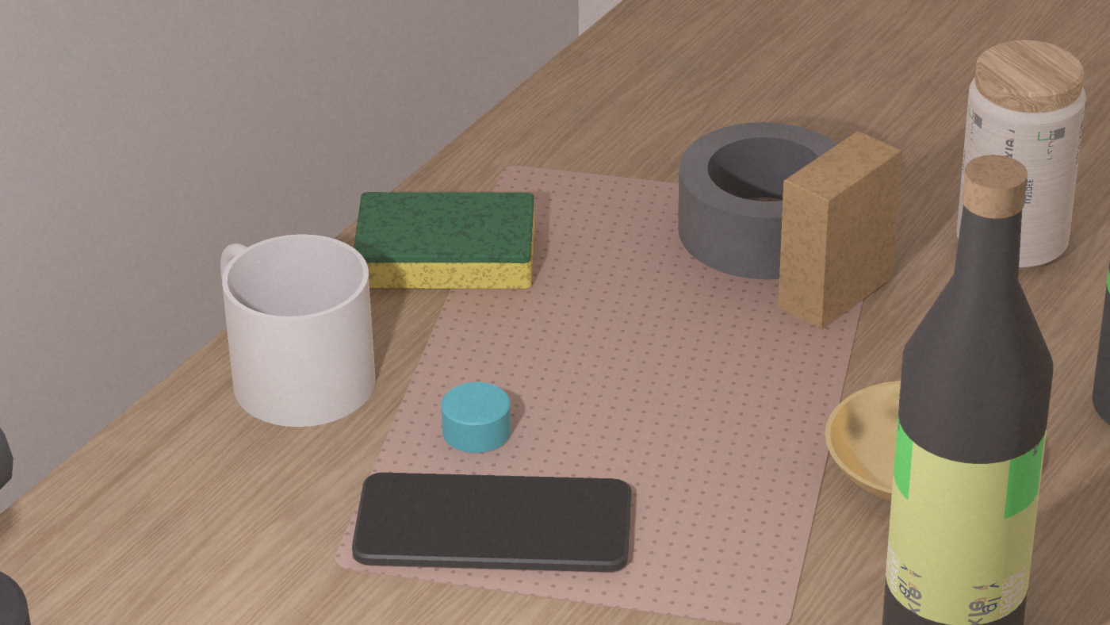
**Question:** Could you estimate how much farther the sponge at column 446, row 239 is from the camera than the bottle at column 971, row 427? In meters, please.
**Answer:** Taking the bottle at column 971, row 427 as the reference, the sponge at column 446, row 239 is farther away by 0.39 m.

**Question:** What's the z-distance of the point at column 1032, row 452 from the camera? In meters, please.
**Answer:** From the viewpoint of this photo, the point at column 1032, row 452 is 1.39 m away.

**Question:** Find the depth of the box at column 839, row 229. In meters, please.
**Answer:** The box at column 839, row 229 sits 1.69 m from the camera.

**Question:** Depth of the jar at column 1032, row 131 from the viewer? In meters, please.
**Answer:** The depth of the jar at column 1032, row 131 is 1.70 m.

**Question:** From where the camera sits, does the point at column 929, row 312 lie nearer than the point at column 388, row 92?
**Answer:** yes

